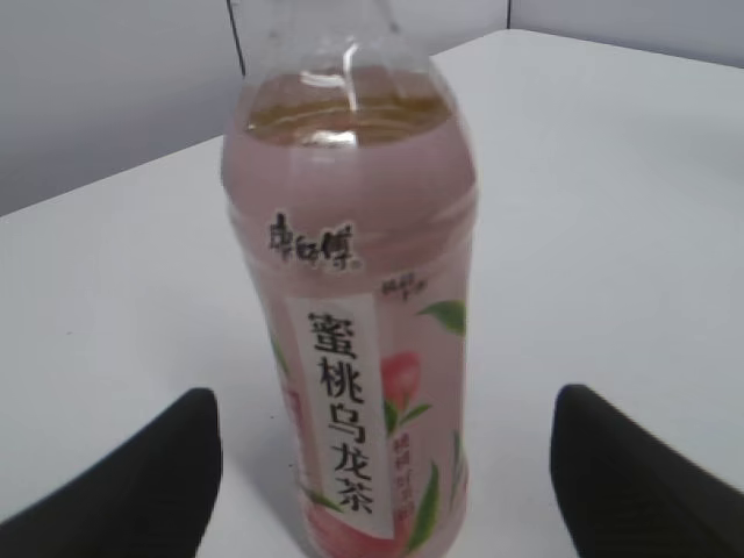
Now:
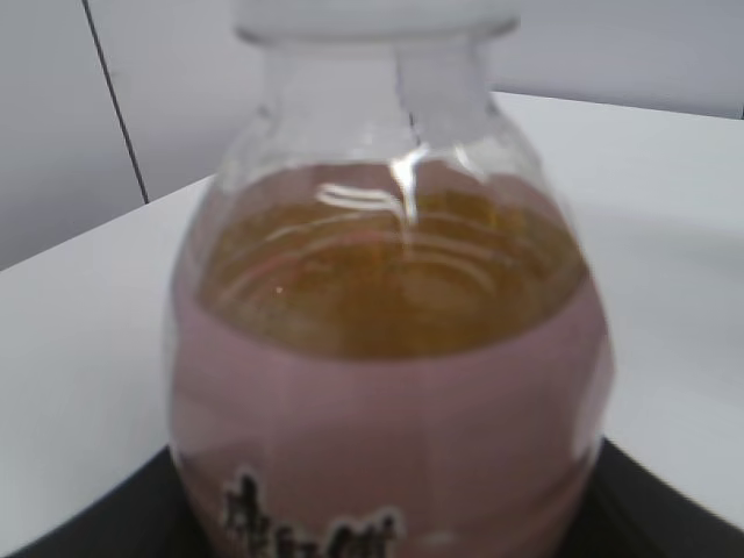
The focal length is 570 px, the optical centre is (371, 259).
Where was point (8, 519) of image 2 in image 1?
[148, 346]
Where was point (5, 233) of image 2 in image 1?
[136, 146]
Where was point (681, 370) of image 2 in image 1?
[698, 304]
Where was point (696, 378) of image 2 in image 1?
[710, 311]
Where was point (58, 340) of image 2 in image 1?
[182, 230]
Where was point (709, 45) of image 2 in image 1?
out of view
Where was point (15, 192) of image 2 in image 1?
[147, 112]
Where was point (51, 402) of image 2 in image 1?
[178, 274]
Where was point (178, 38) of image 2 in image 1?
out of view
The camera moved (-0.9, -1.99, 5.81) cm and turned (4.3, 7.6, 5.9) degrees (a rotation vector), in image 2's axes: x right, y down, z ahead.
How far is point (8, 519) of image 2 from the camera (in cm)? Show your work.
In image 1: (148, 346)
Lens distortion: small
Without the rotation = (148, 346) rotated by (-4.3, -7.6, -5.9) degrees = (64, 426)
Shift in y = 426 - 519 = -93 px
Pixels from centre = 426 - 259 = 167 px
Depth = (focal length * move down - pixels from centre * move ahead) / shift = (570 * (-1.99) - 167 * 5.81) / (-93) = (-1134.3 - 970.27) / (-93) = -2104.57 / (-93) = 22.6 cm
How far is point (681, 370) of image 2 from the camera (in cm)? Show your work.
In image 1: (698, 304)
Lens distortion: small
Without the rotation = (698, 304) rotated by (-4.3, -7.6, -5.9) degrees = (611, 315)
Shift in x = 611 - 681 = -70 px
Pixels from centre = 611 - 371 = 240 px
Depth = (focal length * move right - pixels from centre * move ahead) / shift = (570 * (-0.9) - 240 * 5.81) / (-70) = (-513 - 1394.4) / (-70) = -1907.4 / (-70) = 27.2 cm
